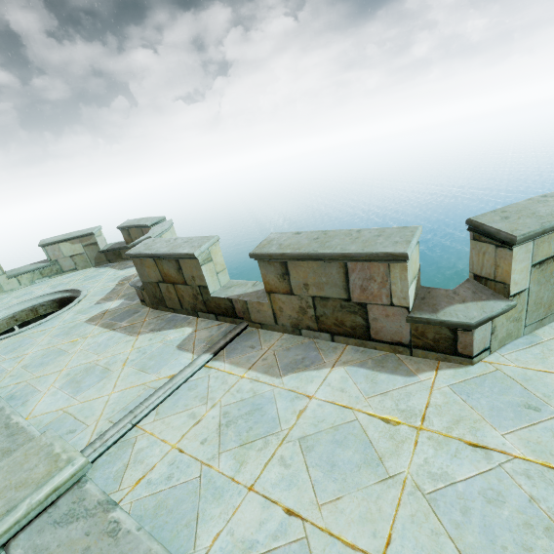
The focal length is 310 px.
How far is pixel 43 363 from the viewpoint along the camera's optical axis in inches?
245

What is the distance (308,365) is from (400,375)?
1.21 meters

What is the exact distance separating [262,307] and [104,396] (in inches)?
108

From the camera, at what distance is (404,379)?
3.64 meters

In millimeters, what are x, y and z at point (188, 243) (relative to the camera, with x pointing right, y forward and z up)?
(-1705, 6136, 636)

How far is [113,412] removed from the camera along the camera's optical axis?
4341mm

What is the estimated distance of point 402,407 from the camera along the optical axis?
3.29 metres

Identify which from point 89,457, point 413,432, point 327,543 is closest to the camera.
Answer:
point 327,543

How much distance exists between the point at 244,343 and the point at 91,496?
2731mm

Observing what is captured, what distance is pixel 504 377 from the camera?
333 cm

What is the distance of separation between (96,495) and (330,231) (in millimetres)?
4017

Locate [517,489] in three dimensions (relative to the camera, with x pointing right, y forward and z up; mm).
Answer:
(1882, 2325, -1664)

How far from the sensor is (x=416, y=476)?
2.59 meters

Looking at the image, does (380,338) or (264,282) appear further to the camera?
(264,282)

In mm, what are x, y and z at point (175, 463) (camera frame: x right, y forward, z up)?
(-1088, 3303, -2005)

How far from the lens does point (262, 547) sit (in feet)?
7.80

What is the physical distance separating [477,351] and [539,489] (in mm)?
1512

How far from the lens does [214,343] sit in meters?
5.24

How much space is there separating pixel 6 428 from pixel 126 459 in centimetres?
212

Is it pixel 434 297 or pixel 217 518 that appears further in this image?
pixel 434 297

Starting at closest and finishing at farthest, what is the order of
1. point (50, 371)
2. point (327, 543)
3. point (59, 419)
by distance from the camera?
point (327, 543)
point (59, 419)
point (50, 371)

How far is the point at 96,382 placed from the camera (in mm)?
5135

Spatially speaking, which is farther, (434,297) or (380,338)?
(380,338)
